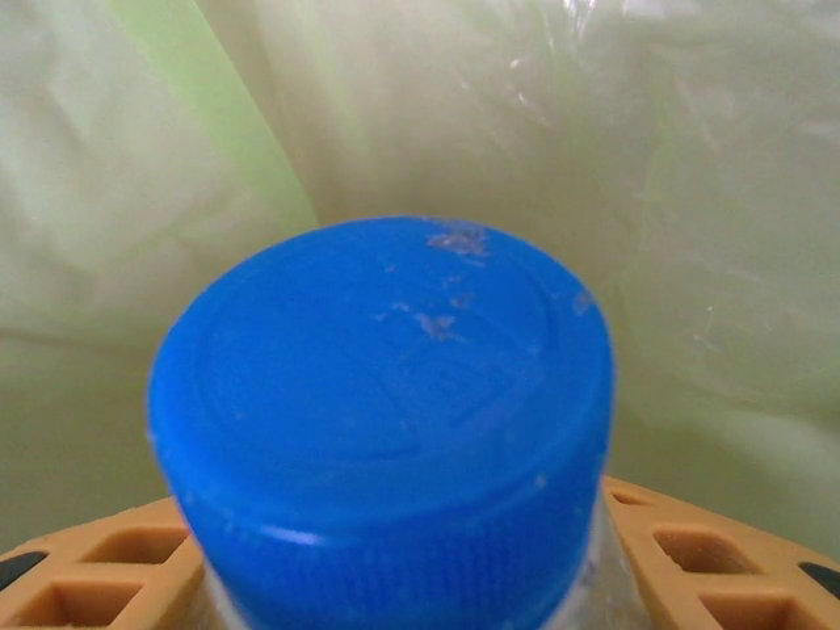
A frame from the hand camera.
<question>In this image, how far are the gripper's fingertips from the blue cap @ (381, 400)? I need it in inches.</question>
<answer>2</answer>
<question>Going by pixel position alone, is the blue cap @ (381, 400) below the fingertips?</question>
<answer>no</answer>
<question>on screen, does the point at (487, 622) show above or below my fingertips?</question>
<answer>below</answer>
